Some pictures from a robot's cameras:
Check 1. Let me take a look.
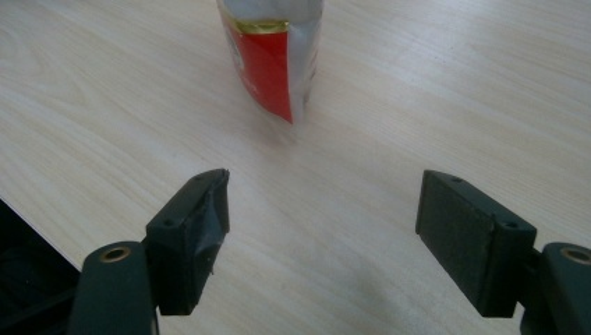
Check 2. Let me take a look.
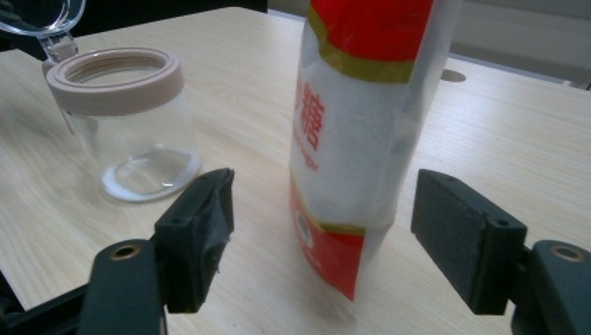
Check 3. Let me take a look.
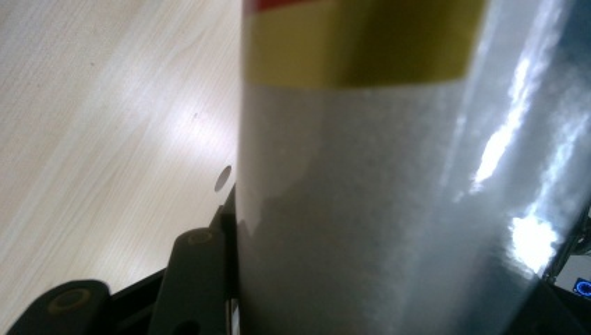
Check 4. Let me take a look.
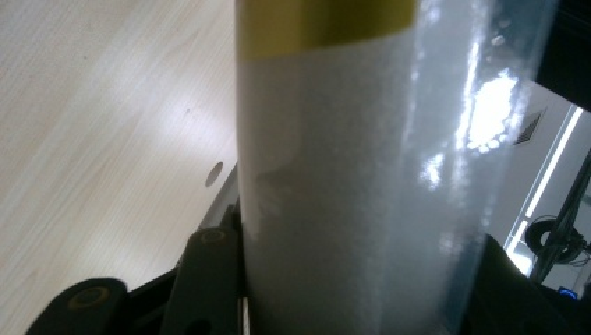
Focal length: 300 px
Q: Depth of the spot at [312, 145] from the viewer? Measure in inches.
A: roughly 2.1 inches
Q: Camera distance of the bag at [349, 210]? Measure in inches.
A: roughly 2.2 inches
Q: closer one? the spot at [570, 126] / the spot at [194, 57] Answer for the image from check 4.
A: the spot at [194, 57]
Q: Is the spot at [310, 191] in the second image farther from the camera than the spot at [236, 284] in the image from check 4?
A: yes
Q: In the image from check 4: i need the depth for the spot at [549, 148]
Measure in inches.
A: roughly 85.6 inches
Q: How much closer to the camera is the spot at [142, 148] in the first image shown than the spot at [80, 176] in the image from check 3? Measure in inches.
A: 1.6 inches
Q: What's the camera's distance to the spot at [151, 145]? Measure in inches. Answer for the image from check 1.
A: roughly 6.6 inches
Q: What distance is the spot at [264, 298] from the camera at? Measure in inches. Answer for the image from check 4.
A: roughly 2.7 inches
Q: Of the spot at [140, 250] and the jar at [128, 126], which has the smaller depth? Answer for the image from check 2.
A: the spot at [140, 250]
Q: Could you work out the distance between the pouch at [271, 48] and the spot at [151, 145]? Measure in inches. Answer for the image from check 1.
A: roughly 3.9 inches
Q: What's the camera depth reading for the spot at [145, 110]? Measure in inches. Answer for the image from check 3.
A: roughly 9.5 inches
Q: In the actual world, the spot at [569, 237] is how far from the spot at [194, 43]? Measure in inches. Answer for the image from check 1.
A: roughly 9.8 inches
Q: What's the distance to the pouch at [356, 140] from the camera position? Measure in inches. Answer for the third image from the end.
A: roughly 4.4 inches
